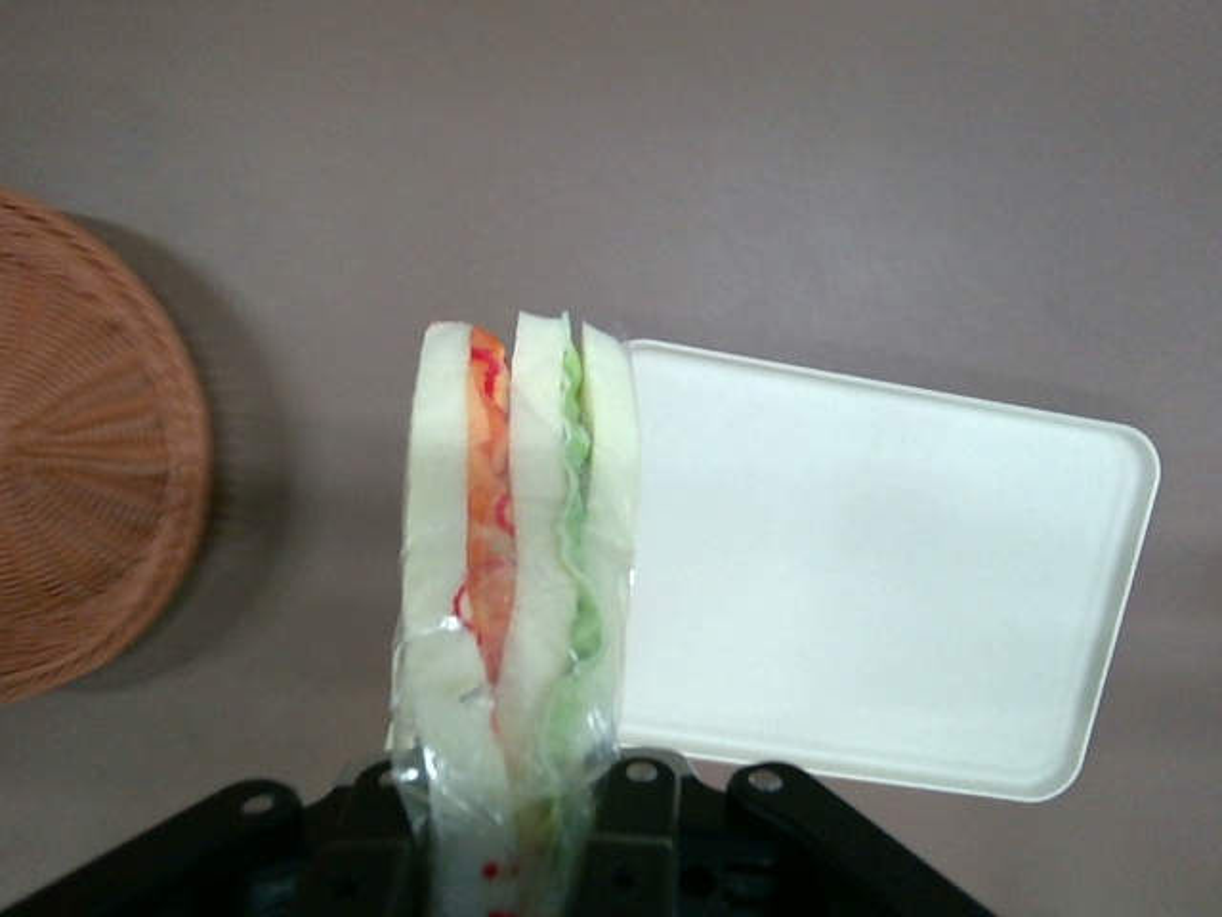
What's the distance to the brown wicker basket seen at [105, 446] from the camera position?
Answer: The brown wicker basket seen at [105, 446] sits 0.442 m from the camera.
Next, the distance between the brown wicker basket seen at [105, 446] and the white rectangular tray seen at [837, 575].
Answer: distance from the brown wicker basket seen at [105, 446] to the white rectangular tray seen at [837, 575] is roughly 0.462 m
